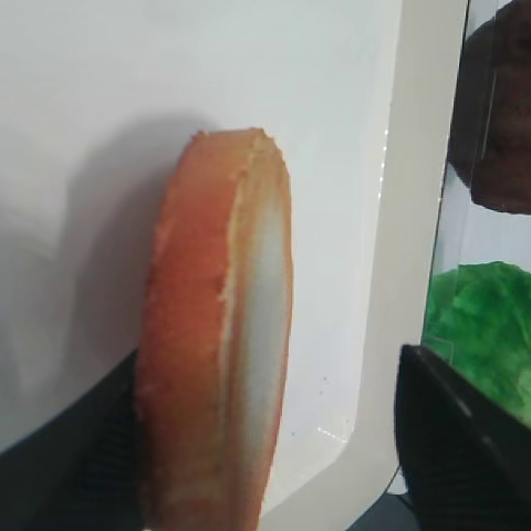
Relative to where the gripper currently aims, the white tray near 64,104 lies 4.9 cm to the left and 5.4 cm up.
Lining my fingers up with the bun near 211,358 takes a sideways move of 1.3 cm to the left.
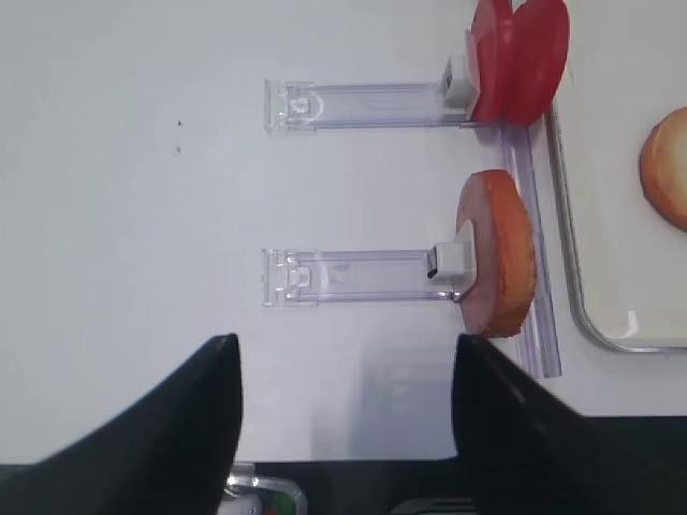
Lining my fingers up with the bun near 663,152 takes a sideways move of 21.5 cm to the right.
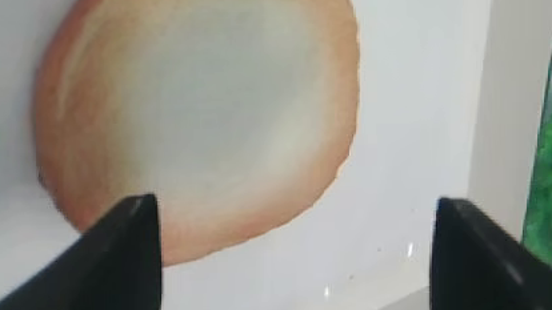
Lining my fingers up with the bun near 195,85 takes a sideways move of 2.6 cm to the left.
